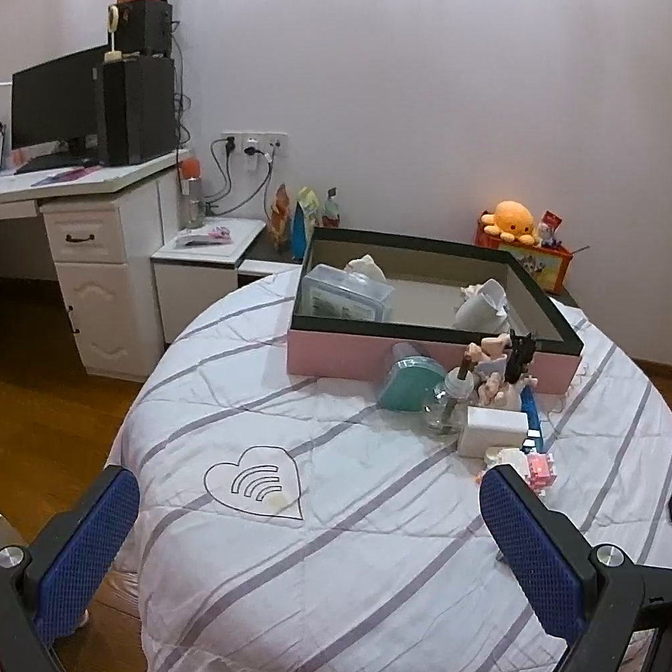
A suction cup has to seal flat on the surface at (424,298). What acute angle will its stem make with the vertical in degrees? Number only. 3
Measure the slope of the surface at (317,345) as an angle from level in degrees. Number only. 86
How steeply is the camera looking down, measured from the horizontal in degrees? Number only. 34
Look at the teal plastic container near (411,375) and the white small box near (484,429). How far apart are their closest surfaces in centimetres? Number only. 3.7
